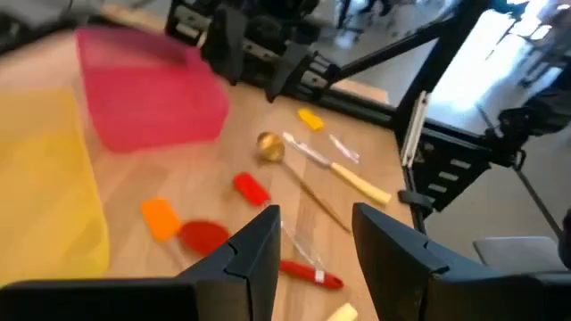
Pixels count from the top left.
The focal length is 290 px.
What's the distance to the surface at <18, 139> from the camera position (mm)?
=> It's about 374 millimetres away.
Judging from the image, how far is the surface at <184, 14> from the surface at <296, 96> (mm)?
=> Best guess: 372 millimetres.
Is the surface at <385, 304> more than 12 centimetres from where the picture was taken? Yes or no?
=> no
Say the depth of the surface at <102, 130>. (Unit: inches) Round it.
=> 14 inches or so.
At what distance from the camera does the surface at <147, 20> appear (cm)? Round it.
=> Depth: 69 centimetres.
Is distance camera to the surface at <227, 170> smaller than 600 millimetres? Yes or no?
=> yes
